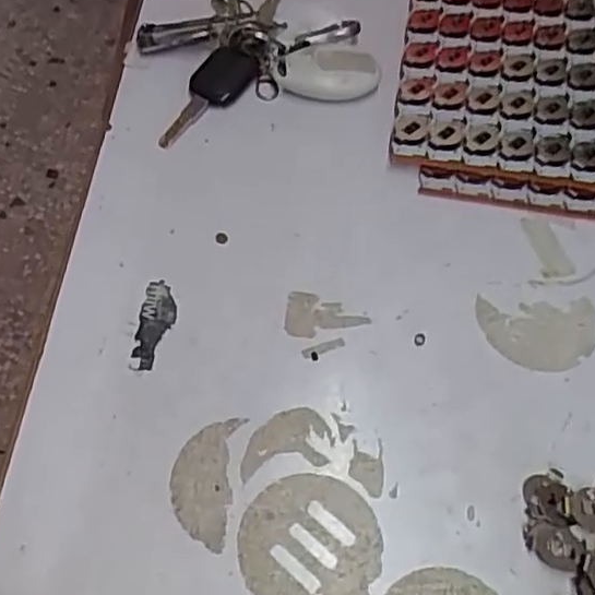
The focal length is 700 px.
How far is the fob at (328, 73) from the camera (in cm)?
39.2
